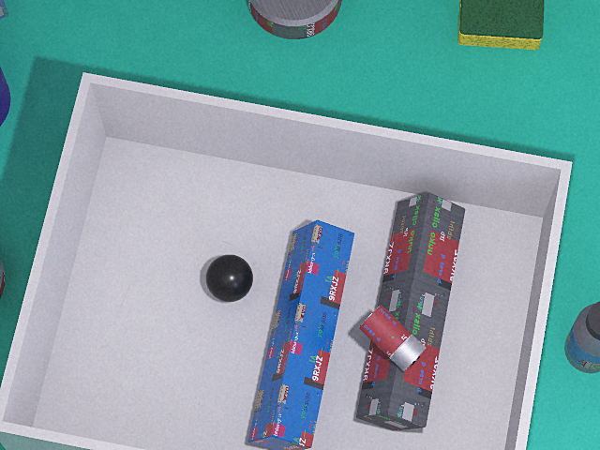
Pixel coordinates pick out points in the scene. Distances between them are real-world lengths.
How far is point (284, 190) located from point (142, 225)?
0.126 metres

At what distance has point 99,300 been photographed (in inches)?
58.87

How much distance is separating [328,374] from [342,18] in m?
0.328

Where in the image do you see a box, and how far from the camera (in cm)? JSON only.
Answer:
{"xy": [302, 337], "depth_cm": 142.8}

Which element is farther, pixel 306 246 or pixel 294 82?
pixel 294 82

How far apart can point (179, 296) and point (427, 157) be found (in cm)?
24.2

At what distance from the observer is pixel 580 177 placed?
153.1 centimetres

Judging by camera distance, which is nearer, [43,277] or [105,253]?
[43,277]

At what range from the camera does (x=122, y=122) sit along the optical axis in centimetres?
150.3

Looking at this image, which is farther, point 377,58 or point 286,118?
point 377,58

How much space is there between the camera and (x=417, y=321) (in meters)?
1.434

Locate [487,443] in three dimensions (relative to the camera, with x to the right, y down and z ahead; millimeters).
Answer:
(153, 180, 1453)

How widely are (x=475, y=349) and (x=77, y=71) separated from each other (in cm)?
42.8

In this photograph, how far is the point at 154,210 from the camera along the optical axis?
1.521 metres

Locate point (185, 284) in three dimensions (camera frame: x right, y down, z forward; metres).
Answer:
(-0.097, 0.050, 1.499)

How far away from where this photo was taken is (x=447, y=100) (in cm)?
155.5

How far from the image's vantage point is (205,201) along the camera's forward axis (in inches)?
59.98

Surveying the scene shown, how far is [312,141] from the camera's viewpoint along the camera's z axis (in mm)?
1456
